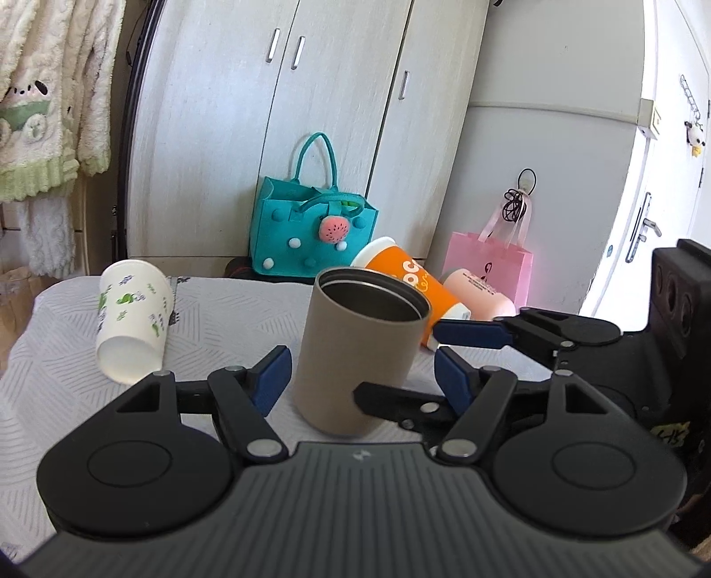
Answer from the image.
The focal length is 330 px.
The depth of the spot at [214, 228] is eighty-four centimetres.
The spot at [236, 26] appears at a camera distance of sixty-two centimetres.
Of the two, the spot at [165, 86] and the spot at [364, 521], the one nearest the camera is the spot at [364, 521].
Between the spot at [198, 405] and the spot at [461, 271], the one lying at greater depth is the spot at [461, 271].
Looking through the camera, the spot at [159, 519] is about four centimetres away.
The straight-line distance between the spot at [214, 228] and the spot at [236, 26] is fifty-six centimetres.
